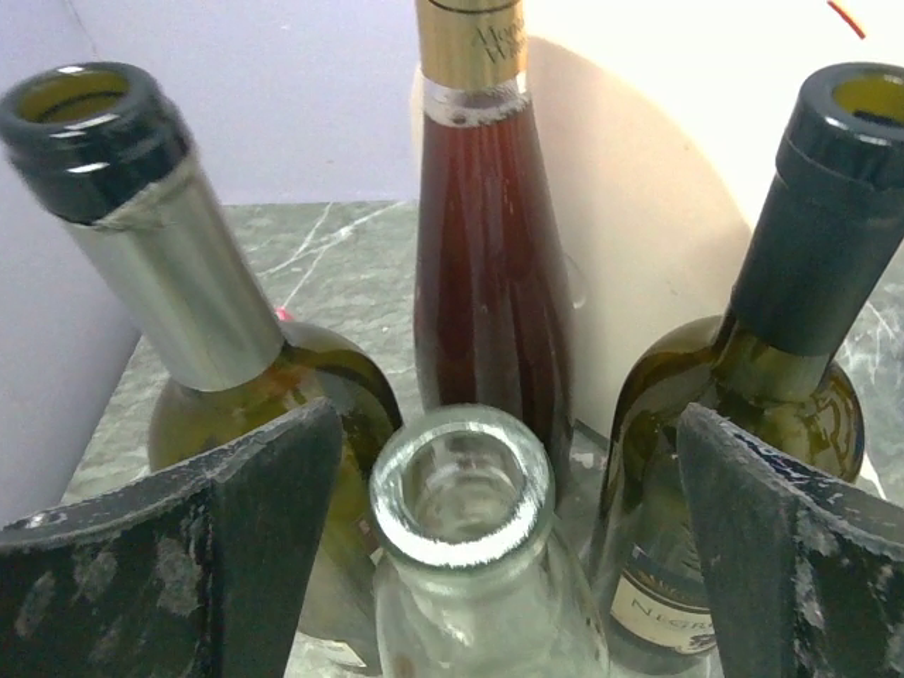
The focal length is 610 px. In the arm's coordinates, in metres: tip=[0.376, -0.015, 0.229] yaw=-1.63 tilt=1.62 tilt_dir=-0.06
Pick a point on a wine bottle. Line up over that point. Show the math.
Wine bottle: at (91, 127)
Spot straight below the gripper: (519, 662)
Error right in the image ≈ -0.069 m
Error up in the image ≈ 0.008 m
Image right, in the arm's axes = (cos(yaw), sin(yaw)) = (cos(-1.63), sin(-1.63)) = (-0.059, -0.998)
Image up, in the arm's axes = (-sin(yaw), cos(yaw)) = (0.998, -0.059)
Move = error right * image right + error up * image up = -0.069 * (-0.059, -0.998) + 0.008 * (0.998, -0.059) = (0.012, 0.068) m
Target = tip + move = (0.376, -0.015) + (0.012, 0.068) = (0.388, 0.053) m
Distance to move = sqrt(0.012^2 + 0.068^2) = 0.069 m
Lined up to begin with (within 0.02 m)? 0.069 >= 0.02, so no
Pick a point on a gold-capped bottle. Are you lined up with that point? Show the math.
Gold-capped bottle: at (490, 295)
Spot straight below the gripper: (519, 662)
Error right in the image ≈ -0.009 m
Error up in the image ≈ 0.072 m
Image right, in the arm's axes = (cos(yaw), sin(yaw)) = (cos(-1.63), sin(-1.63)) = (-0.059, -0.998)
Image up, in the arm's axes = (-sin(yaw), cos(yaw)) = (0.998, -0.059)
Move = error right * image right + error up * image up = -0.009 * (-0.059, -0.998) + 0.072 * (0.998, -0.059) = (0.072, 0.005) m
Target = tip + move = (0.376, -0.015) + (0.072, 0.005) = (0.448, -0.010) m
Distance to move = sqrt(0.072^2 + 0.005^2) = 0.072 m
Lined up (within 0.02 m)? 0.072 >= 0.02, so no
